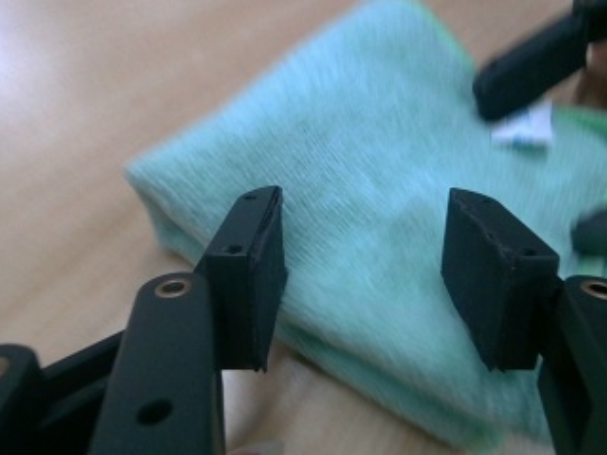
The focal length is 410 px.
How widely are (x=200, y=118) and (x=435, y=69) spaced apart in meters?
0.086

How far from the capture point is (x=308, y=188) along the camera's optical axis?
10.4 centimetres

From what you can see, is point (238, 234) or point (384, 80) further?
point (384, 80)

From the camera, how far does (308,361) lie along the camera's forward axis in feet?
0.359

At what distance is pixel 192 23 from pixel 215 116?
4.01 inches

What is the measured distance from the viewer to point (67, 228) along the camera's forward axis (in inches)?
5.03

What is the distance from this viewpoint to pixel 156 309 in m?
0.067

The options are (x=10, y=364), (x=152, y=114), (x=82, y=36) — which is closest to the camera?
(x=10, y=364)

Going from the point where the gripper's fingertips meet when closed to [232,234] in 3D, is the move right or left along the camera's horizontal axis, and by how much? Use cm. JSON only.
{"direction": "left", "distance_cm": 2.7}

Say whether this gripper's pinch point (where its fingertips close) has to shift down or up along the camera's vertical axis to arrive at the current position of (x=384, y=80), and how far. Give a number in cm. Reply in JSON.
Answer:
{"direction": "up", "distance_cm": 4.1}

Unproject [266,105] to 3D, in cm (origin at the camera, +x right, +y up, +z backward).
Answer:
(-0.9, 3.2, -10.8)

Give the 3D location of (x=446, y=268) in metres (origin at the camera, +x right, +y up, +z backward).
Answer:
(0.033, -0.009, -0.093)

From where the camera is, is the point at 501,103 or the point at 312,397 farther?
the point at 501,103

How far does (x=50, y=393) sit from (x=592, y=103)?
21.7 cm

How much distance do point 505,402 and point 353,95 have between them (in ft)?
0.282

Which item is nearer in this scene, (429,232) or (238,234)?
(238,234)

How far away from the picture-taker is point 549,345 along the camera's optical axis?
68 mm

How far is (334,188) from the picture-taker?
10.5cm

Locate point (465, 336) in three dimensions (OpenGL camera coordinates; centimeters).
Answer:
(3.4, -2.3, -8.5)

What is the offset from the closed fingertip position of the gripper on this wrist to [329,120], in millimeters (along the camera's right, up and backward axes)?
(-7, 24, -4)

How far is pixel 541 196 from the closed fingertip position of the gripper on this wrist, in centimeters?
5.7

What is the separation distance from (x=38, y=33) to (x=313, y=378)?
0.174 m

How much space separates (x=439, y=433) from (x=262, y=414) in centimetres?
4.3

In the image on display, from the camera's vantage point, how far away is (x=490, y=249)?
7.4 cm

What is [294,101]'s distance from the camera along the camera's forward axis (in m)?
0.110

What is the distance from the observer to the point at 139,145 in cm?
14.6

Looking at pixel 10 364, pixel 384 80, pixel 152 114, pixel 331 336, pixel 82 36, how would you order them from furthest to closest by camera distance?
pixel 82 36 > pixel 152 114 > pixel 384 80 > pixel 331 336 > pixel 10 364
